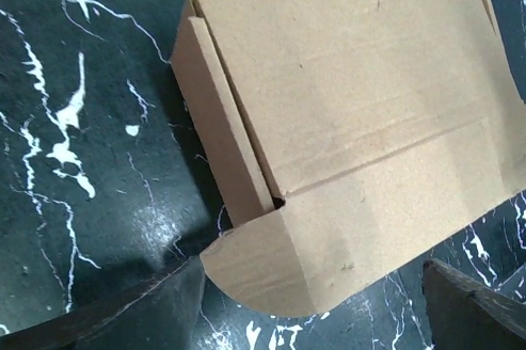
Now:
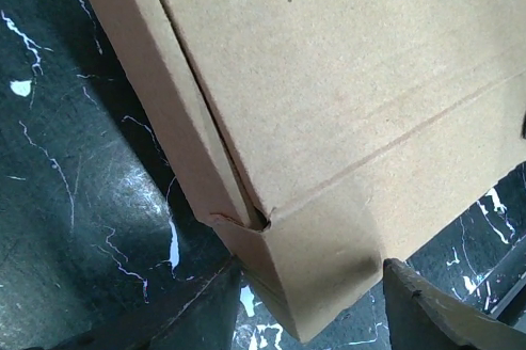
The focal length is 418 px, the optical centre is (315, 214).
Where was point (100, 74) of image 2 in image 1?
[184, 124]
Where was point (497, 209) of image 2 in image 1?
[481, 255]
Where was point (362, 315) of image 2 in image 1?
[362, 329]
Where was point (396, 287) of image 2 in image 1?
on the gripper
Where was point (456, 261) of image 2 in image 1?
hidden
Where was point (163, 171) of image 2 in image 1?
[219, 196]
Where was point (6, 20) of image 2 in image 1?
[129, 86]
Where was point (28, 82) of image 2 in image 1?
[137, 127]
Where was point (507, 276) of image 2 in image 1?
hidden
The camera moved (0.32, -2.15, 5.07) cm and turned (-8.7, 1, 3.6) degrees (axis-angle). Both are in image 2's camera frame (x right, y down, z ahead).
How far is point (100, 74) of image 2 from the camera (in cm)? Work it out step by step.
In image 1: (184, 124)
Lens distortion: small
Without the rotation = (184, 124) rotated by (8.7, -1, -3.6) degrees = (162, 63)
Shift in x = 162 - 100 = 62 px
Pixels from centre = 162 - 315 = -153 px
Depth = (focal length * move right - pixels from centre * move ahead) / shift = (418 * 0.32 - (-153) * 5.07) / 62 = (133.76 - (-775.71)) / 62 = 909.47 / 62 = 14.7 cm
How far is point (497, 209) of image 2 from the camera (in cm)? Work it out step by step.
In image 1: (481, 255)
Lens distortion: small
Without the rotation = (481, 255) rotated by (8.7, -1, -3.6) degrees = (473, 181)
Shift in y = 181 - 209 = -28 px
Pixels from centre = 181 - 214 = -33 px
Depth = (focal length * move down - pixels from centre * move ahead) / shift = (418 * (-2.15) - (-33) * 5.07) / (-28) = (-898.7 - (-167.31)) / (-28) = -731.39 / (-28) = 26.1 cm
